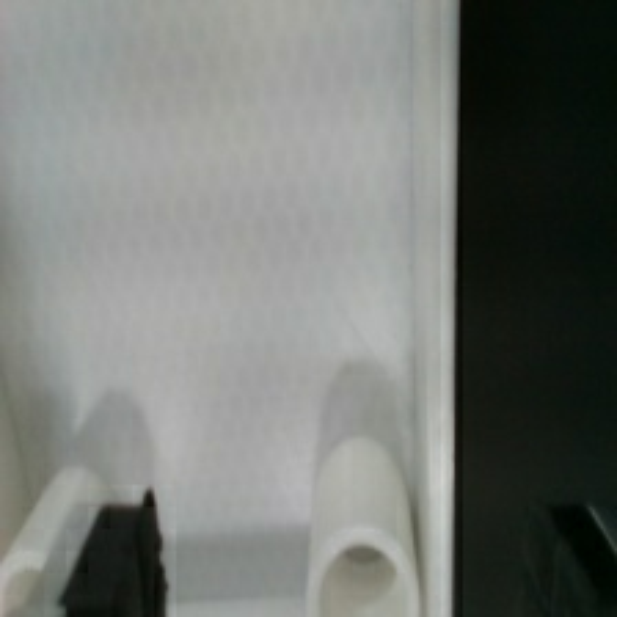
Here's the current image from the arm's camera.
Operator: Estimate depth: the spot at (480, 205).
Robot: 13.5 cm
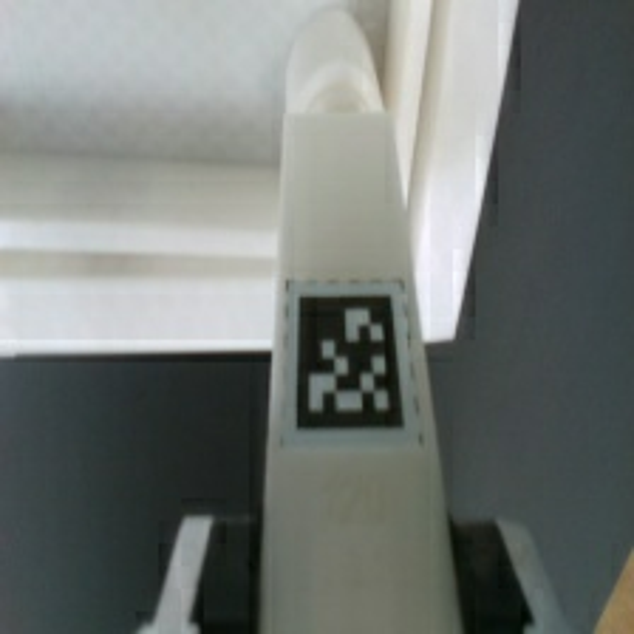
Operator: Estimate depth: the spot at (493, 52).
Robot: 13.7 cm
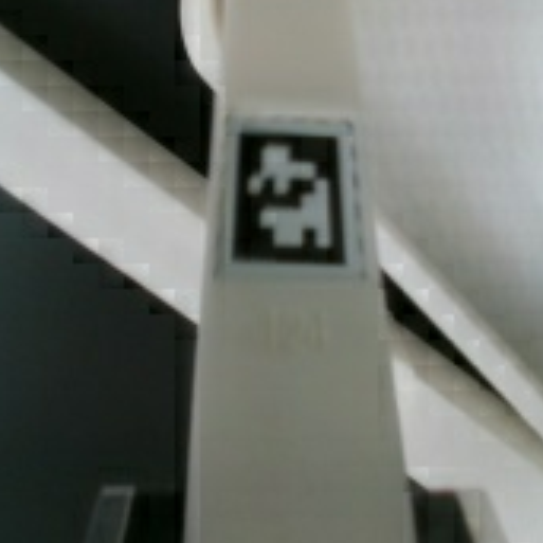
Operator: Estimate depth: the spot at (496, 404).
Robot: 19.1 cm
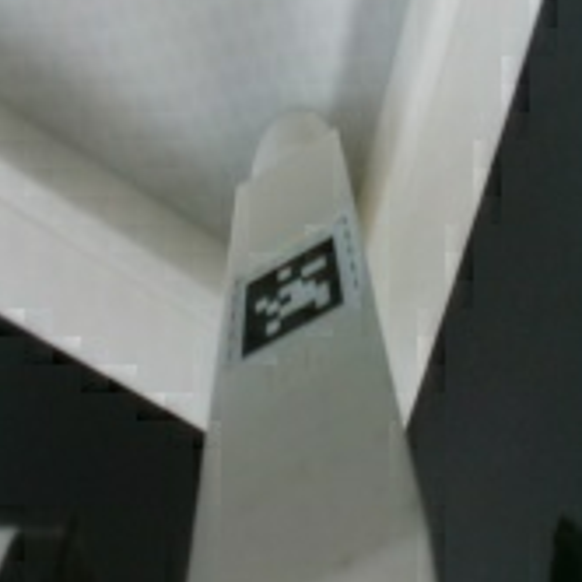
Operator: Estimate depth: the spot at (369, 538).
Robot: 6.2 cm
